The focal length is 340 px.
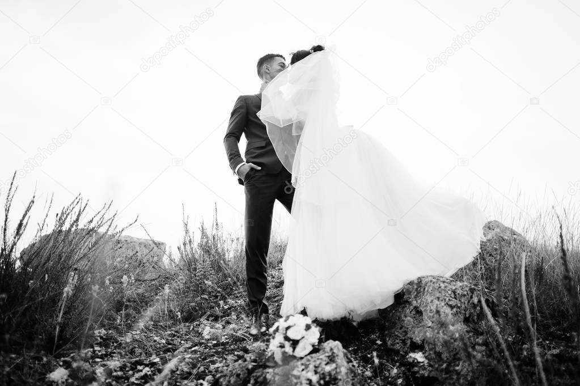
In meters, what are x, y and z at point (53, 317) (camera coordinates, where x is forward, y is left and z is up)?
(2.41, 1.68, -0.88)

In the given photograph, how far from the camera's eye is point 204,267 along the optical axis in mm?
4082

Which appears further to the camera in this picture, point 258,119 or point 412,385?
point 258,119

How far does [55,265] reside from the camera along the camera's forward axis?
8.26 ft

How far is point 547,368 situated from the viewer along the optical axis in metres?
2.05

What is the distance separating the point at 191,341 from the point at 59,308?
1011mm

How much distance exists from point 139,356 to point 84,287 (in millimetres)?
732

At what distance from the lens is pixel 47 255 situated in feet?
8.18

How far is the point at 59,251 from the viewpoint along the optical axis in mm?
2551

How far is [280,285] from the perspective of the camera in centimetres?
414

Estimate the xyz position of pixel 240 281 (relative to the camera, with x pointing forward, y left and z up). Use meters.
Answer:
(4.26, 0.62, -1.11)

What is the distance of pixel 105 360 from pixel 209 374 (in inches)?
31.9

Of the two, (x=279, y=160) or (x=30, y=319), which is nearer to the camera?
(x=30, y=319)

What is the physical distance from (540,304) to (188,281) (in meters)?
3.48

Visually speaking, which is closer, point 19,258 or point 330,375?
point 330,375

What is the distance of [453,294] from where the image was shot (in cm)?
224

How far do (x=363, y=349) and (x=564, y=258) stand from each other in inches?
58.4

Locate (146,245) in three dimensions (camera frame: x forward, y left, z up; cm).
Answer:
(657, 277, -102)

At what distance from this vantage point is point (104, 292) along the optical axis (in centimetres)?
304

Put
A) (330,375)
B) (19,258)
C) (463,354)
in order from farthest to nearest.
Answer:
(19,258), (463,354), (330,375)

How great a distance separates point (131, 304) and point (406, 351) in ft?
9.09

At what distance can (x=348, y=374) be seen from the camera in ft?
5.51

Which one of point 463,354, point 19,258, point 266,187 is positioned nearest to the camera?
point 463,354
